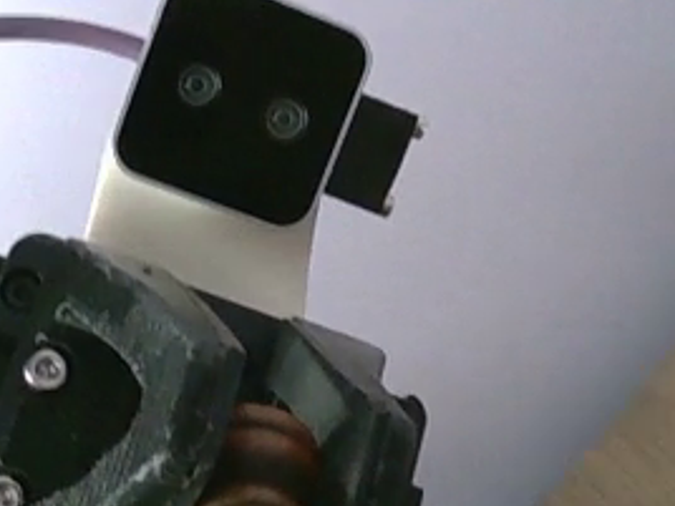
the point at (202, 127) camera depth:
19.3cm
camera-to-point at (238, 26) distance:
19.2cm
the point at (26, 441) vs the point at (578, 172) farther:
the point at (578, 172)
